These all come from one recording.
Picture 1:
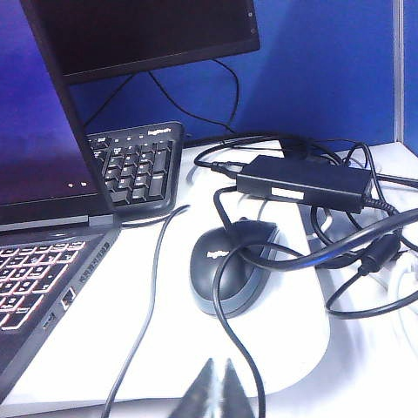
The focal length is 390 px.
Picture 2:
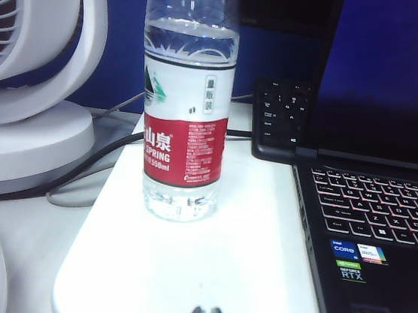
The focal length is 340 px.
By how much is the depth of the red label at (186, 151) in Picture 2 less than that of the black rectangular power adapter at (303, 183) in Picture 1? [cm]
15.9
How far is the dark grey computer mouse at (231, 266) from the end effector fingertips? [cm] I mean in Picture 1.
17.5
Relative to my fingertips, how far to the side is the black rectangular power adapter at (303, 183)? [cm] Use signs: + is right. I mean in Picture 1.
5.1
